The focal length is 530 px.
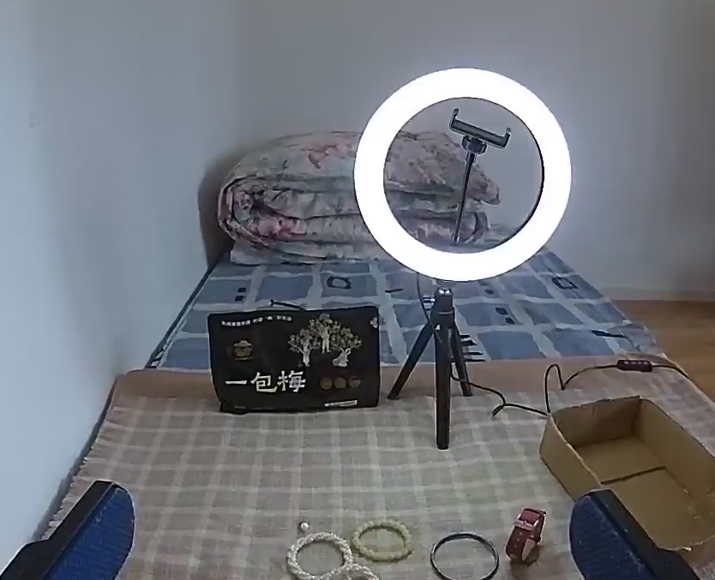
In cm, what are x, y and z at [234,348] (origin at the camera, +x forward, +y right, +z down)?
(71.6, -17.0, 7.9)

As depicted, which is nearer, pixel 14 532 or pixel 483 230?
pixel 14 532

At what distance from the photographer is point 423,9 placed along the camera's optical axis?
64.55 inches

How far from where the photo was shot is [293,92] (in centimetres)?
172.9

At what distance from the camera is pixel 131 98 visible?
0.832 metres

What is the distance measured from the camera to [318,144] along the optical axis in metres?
1.396

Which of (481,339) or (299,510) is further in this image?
(481,339)

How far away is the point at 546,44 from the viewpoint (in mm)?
1684

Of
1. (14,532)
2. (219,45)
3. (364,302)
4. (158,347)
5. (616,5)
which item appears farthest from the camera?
(616,5)

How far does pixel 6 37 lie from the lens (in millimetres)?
440

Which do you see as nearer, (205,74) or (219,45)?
(205,74)

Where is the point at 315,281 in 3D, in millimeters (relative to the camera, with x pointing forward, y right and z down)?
(1284, -100, -22)

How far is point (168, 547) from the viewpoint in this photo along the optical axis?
48.2cm

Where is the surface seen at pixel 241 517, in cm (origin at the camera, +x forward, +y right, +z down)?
(53.8, -12.9, 25.0)

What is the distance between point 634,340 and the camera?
38.96 inches

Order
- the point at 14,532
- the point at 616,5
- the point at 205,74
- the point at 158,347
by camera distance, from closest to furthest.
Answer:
the point at 14,532 < the point at 158,347 < the point at 205,74 < the point at 616,5

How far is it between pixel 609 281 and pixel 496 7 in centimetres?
117.3

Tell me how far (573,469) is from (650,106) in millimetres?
1772

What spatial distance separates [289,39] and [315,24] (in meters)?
0.102

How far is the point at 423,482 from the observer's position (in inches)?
23.59

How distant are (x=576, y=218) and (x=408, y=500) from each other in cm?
166.4

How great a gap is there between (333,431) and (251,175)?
0.815 m

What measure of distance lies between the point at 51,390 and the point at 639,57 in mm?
2106
